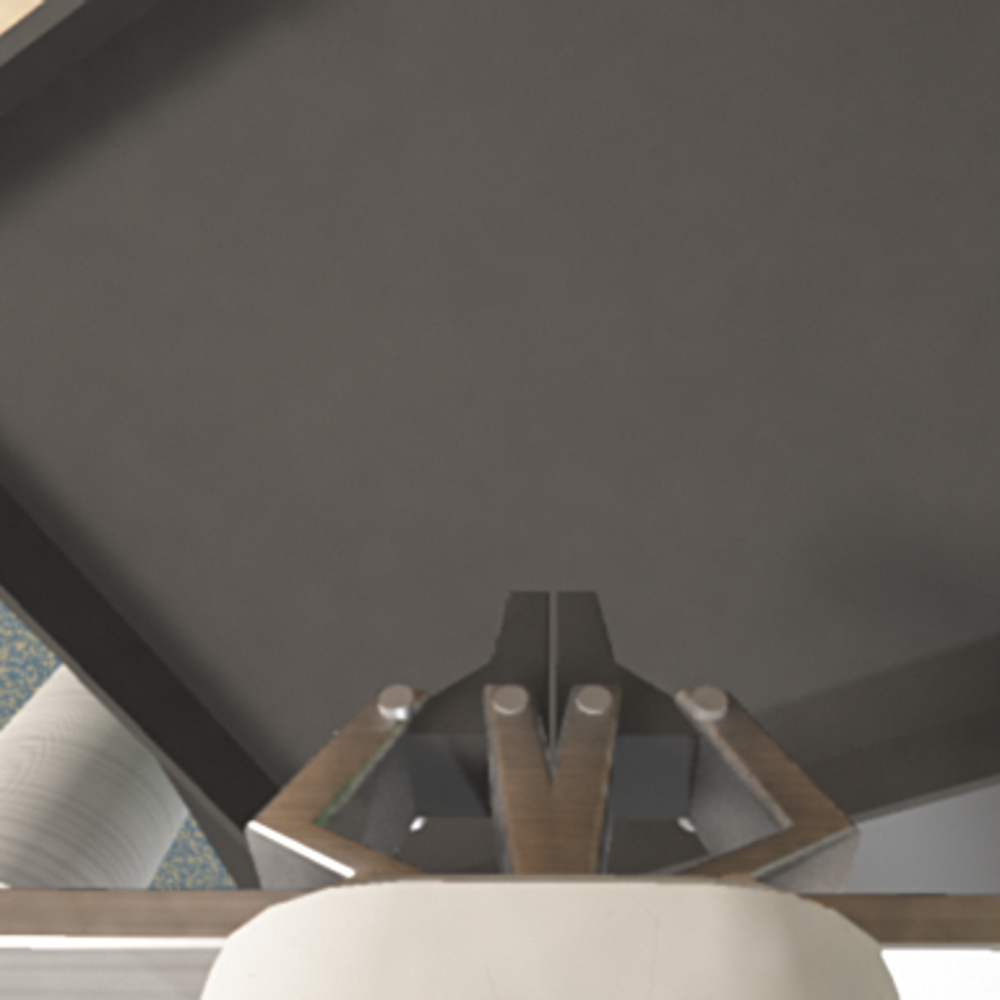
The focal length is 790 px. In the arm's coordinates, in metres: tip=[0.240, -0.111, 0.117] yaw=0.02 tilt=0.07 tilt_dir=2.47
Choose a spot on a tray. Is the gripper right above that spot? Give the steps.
Tray: at (576, 368)
Where the gripper would land: (569, 443)
Gap right in the image ≈ 0.001 m
Gap up in the image ≈ 0.020 m
Image right, in the arm's axes = (cos(yaw), sin(yaw)) = (cos(0.02), sin(0.02)) = (1.000, 0.020)
Image up, in the arm's axes = (-sin(yaw), cos(yaw)) = (-0.020, 1.000)
Move = gap right × image right + gap up × image up = 0.001 × (1.000, 0.020) + 0.020 × (-0.020, 1.000) = (0.001, 0.020) m
New position = tip + move = (0.240, -0.111) + (0.001, 0.020) = (0.241, -0.091) m
Distance to move = √(0.001² + 0.020²) = 0.02002 m
Lined up (within 0.02 m)? 0.02002 ≥ 0.02, so no
